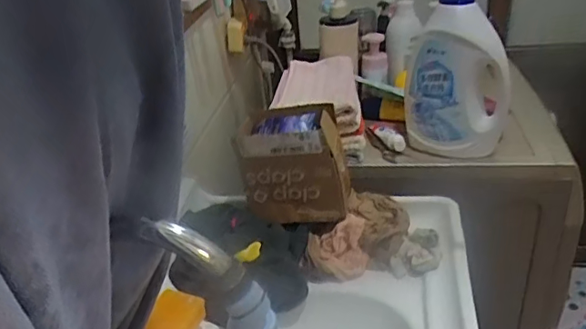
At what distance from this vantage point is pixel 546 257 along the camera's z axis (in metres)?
1.151

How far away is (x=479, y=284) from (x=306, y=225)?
1.918ft

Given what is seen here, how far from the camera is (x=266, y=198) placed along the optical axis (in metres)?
0.837

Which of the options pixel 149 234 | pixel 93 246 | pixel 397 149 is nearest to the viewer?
pixel 93 246

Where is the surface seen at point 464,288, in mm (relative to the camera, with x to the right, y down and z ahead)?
(274, 198, 858)

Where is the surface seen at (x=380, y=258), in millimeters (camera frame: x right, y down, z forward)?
(131, 140, 800)

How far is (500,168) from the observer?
3.064 ft

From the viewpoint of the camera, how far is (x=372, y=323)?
0.797m

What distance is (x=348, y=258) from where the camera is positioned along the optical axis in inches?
31.73

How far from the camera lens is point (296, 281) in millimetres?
786

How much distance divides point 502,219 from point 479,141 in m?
0.192

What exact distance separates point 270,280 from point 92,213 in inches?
17.42

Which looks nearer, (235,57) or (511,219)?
(511,219)

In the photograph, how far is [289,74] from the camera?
1.152 m

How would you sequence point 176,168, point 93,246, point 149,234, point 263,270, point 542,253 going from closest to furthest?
point 93,246
point 149,234
point 176,168
point 263,270
point 542,253

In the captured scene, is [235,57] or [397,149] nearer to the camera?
[397,149]

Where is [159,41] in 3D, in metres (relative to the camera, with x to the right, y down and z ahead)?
(-0.115, -0.107, 0.465)

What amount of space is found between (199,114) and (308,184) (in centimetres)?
31.9

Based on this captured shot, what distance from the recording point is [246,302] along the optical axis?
439 mm

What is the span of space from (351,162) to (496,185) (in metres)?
0.264

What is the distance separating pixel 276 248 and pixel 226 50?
1.817 ft

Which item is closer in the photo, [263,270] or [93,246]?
[93,246]

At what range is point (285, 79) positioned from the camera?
1.124 metres
